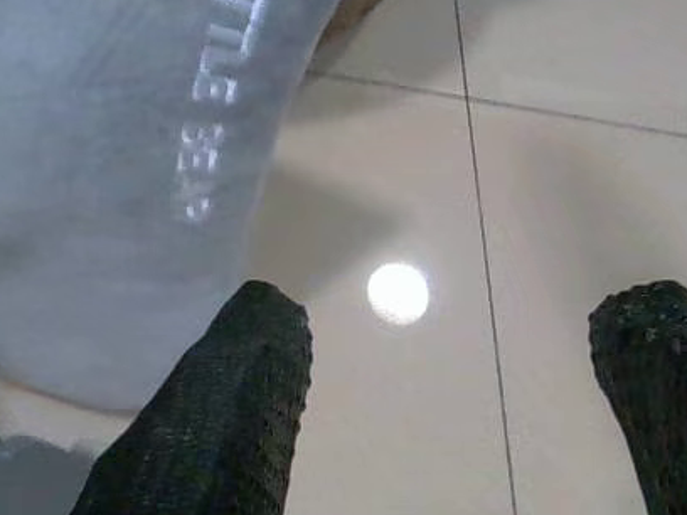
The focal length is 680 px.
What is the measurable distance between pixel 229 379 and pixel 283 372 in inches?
0.59

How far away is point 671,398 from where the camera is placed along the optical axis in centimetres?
7.5

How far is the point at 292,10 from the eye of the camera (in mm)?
343

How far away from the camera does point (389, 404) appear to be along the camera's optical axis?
626 mm

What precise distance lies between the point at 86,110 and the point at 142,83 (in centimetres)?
3.1

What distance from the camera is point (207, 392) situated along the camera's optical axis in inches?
2.81

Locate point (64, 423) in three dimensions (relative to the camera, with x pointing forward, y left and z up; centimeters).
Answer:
(53.2, 20.9, -12.6)

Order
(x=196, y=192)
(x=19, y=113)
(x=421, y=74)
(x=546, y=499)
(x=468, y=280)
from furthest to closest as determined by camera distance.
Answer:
(x=421, y=74), (x=468, y=280), (x=546, y=499), (x=196, y=192), (x=19, y=113)

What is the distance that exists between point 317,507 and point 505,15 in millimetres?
645

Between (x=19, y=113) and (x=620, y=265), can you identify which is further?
(x=620, y=265)

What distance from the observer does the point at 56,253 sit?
40.4 cm

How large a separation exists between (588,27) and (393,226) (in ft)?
1.419

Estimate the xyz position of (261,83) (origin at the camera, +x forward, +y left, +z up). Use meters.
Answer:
(0.363, 0.042, 0.090)

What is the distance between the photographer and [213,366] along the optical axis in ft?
0.249

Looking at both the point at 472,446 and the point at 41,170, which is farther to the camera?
the point at 472,446

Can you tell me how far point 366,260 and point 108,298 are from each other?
0.995ft

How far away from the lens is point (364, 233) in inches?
27.50

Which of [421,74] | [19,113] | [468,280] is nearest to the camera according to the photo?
[19,113]

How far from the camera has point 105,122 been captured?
0.352 meters

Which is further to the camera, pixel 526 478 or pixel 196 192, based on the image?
pixel 526 478

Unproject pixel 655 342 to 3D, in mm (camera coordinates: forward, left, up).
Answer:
(80, -38, -10)

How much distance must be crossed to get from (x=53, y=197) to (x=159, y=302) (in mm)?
96

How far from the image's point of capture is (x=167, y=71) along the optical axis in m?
0.341
